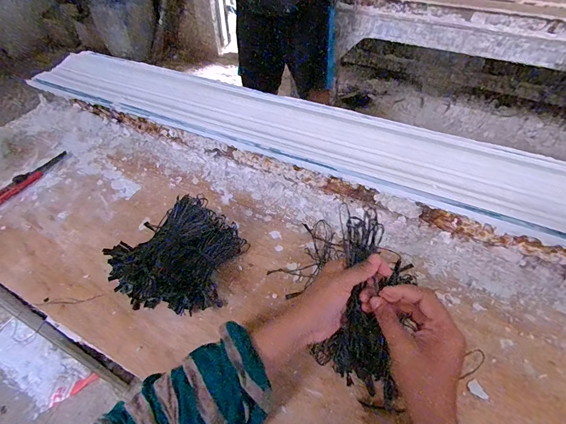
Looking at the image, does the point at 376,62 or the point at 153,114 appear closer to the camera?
the point at 153,114

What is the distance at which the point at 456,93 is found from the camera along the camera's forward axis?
219.3 centimetres

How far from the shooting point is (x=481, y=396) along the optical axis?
385mm

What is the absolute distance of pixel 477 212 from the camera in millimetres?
495

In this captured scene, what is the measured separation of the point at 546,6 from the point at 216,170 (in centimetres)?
125.0

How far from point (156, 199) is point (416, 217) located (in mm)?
453

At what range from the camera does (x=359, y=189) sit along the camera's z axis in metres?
0.564

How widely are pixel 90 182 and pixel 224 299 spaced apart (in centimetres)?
37.1

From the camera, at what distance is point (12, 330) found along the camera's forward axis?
116.0 centimetres

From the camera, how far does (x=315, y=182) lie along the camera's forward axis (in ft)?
1.943

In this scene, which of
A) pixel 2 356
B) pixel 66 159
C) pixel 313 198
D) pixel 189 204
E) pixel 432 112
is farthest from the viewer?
pixel 432 112

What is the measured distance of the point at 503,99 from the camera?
7.015ft

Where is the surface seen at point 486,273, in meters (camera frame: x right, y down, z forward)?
(0.293, 0.089, 0.492)

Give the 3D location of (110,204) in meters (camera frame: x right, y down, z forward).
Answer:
(-0.314, -0.013, 0.568)

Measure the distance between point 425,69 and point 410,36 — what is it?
3.670ft

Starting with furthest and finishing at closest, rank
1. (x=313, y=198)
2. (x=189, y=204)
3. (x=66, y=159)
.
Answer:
1. (x=66, y=159)
2. (x=313, y=198)
3. (x=189, y=204)

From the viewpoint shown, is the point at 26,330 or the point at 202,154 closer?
the point at 202,154

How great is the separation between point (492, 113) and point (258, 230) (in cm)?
220.3

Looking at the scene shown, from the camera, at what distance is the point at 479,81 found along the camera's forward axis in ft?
7.002

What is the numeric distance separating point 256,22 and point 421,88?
4.832 feet

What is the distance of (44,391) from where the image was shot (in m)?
1.068

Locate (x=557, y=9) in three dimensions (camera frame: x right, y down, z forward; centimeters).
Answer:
(88.4, -65.7, 111.7)

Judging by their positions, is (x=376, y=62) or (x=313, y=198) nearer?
(x=313, y=198)
